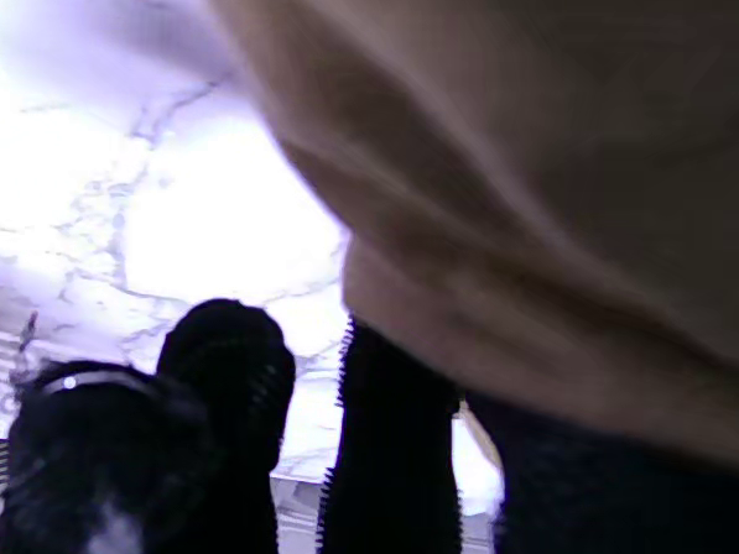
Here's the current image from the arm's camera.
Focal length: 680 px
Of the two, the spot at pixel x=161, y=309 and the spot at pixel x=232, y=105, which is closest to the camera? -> The spot at pixel x=232, y=105, I think.
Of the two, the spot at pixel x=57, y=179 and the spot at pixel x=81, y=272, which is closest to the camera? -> The spot at pixel x=57, y=179, I think.
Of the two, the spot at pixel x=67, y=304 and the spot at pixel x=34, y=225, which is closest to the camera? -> The spot at pixel x=34, y=225, I think.
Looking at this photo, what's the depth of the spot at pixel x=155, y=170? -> That's 18.1 cm.
